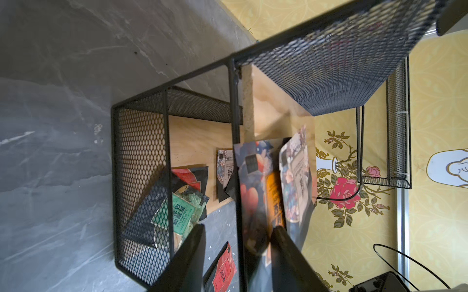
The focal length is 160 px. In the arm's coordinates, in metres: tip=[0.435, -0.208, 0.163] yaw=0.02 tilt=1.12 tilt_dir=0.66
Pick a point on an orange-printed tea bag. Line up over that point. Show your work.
Orange-printed tea bag: pixel (255, 192)
Spot straight below the gripper: (235, 233)
Error right in the picture: about -0.002 m
Error up in the picture: about 0.023 m
Picture right, in the arm's axes = (cos(yaw), sin(yaw)) = (cos(0.02), sin(0.02)) = (1.000, 0.020)
Picture up, in the arm's axes = (-sin(yaw), cos(yaw)) = (-0.020, 1.000)
Move = error right * picture right + error up * picture up = -0.002 * (1.000, 0.020) + 0.023 * (-0.020, 1.000) = (-0.002, 0.023) m
Goal = tip + move = (0.435, -0.208) + (-0.002, 0.023) = (0.433, -0.185) m
Distance to move = sqrt((-0.002)^2 + 0.023^2) = 0.023 m
Lined up before moving (within 0.02 m)? 0.023 >= 0.02, so no
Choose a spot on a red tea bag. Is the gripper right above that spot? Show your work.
Red tea bag: pixel (193, 177)
Spot straight below the gripper: (235, 233)
Error right in the picture: about 0.094 m (measured parallel to the ground, though from here the point appears left of the landing spot)
Error up in the picture: about 0.015 m
Picture right, in the arm's axes = (cos(yaw), sin(yaw)) = (cos(0.02), sin(0.02)) = (1.000, 0.020)
Picture up, in the arm's axes = (-sin(yaw), cos(yaw)) = (-0.020, 1.000)
Move = error right * picture right + error up * picture up = 0.094 * (1.000, 0.020) + 0.015 * (-0.020, 1.000) = (0.094, 0.017) m
Goal = tip + move = (0.435, -0.208) + (0.094, 0.017) = (0.529, -0.191) m
Distance to move = sqrt(0.094^2 + 0.017^2) = 0.096 m
Lined up (within 0.02 m)? 0.096 >= 0.02, so no
